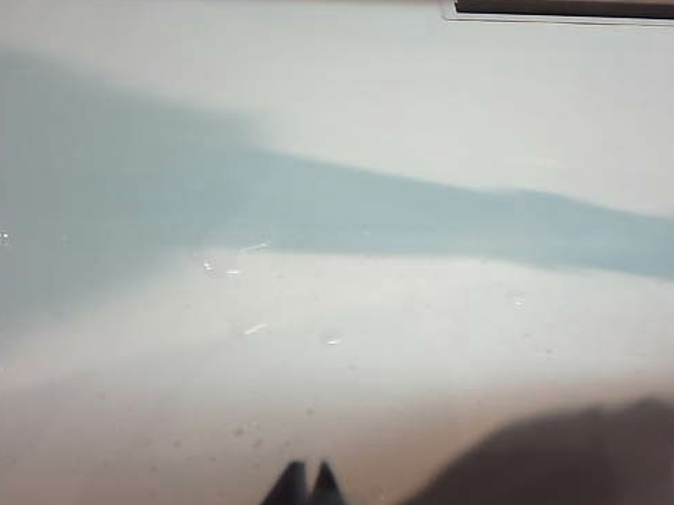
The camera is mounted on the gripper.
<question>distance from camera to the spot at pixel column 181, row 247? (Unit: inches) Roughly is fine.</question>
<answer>13</answer>
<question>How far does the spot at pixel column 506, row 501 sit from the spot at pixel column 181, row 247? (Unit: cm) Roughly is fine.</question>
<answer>20</answer>
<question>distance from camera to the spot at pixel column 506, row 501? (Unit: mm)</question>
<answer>220</answer>
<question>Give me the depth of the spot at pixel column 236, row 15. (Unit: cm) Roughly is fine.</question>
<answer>60</answer>
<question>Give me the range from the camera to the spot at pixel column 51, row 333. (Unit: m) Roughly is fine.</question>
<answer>0.29</answer>
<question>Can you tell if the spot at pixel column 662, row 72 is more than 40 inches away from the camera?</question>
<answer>nope</answer>
